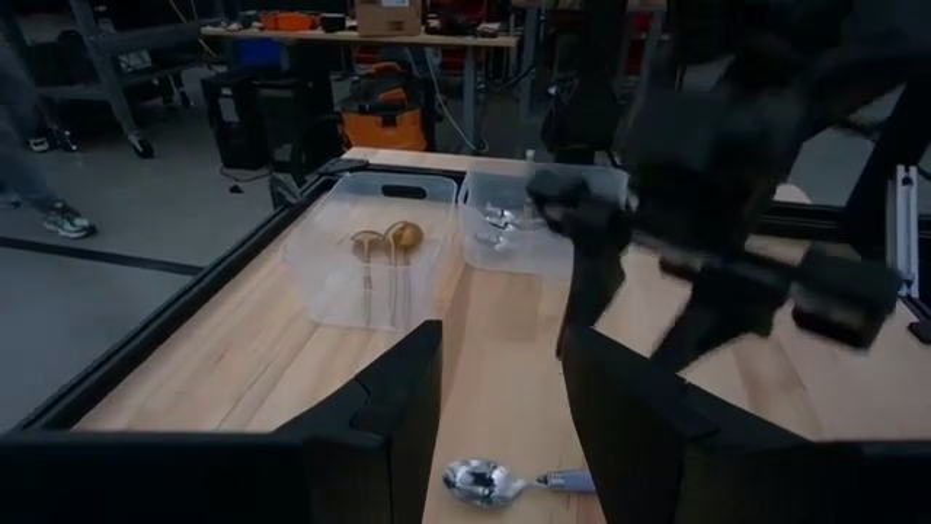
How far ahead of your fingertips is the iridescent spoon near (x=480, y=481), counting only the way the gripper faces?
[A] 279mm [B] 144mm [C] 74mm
B
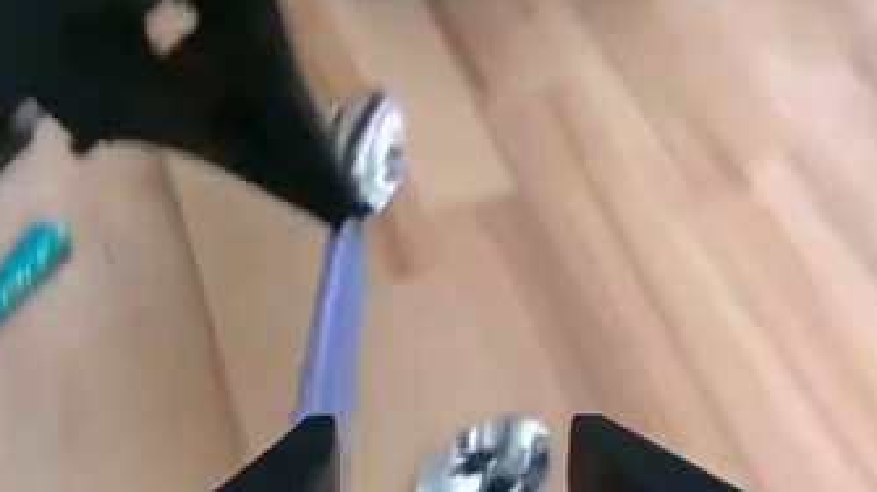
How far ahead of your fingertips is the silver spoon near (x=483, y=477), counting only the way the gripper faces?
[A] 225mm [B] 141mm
B
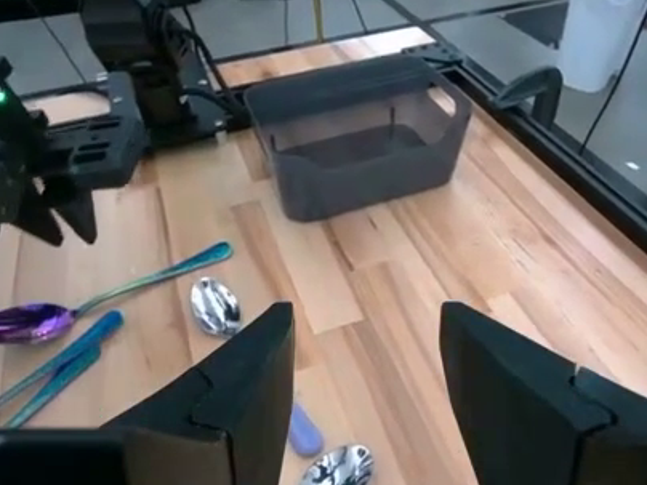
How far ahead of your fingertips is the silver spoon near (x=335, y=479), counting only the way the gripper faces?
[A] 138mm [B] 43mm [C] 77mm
A
